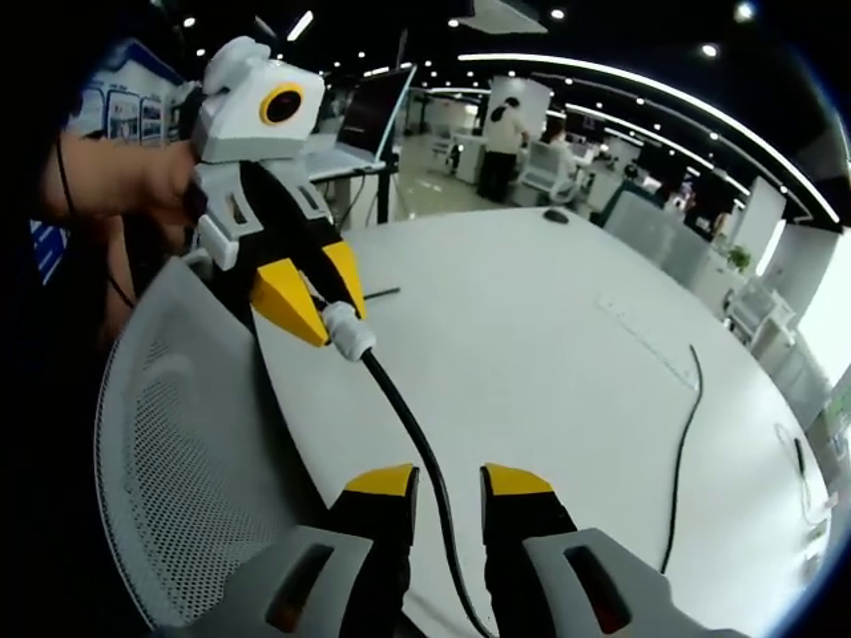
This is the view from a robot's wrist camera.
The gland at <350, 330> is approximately 0.7 in in width.
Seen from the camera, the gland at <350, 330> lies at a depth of 4.7 in.
